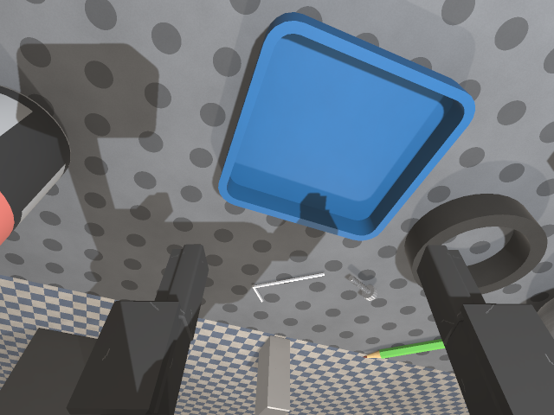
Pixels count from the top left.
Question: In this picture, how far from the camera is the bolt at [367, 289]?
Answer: 0.322 m

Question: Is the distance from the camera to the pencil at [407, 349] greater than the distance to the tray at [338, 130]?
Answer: yes

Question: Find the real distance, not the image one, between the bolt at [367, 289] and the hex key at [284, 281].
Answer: 0.080 m

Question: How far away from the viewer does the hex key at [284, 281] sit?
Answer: 0.327 m

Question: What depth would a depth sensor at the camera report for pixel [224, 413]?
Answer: 2.415 m

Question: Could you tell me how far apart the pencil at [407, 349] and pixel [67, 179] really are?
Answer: 0.394 m

